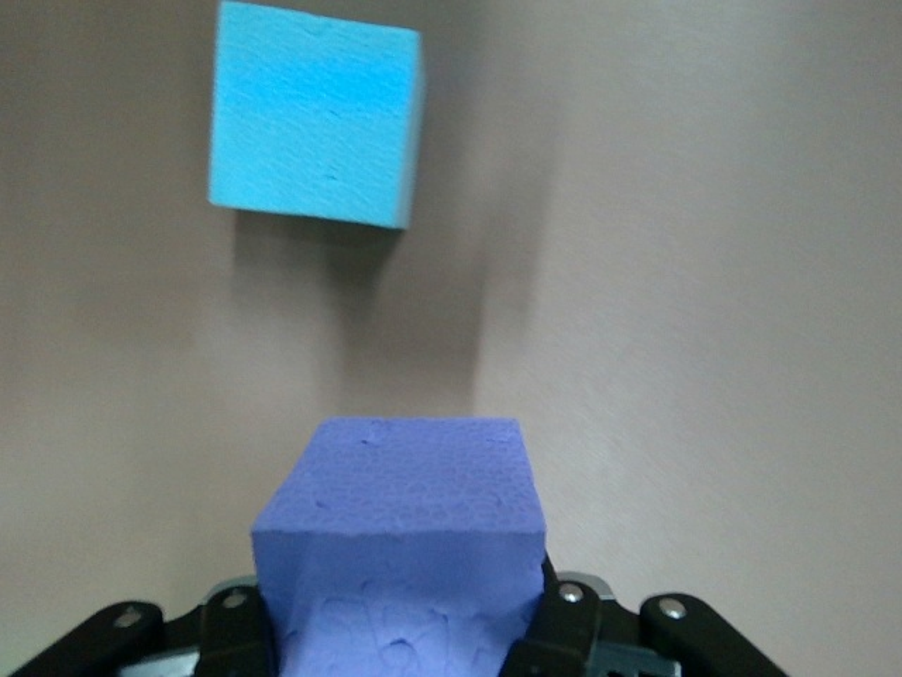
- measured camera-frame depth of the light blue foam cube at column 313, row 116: 164 mm
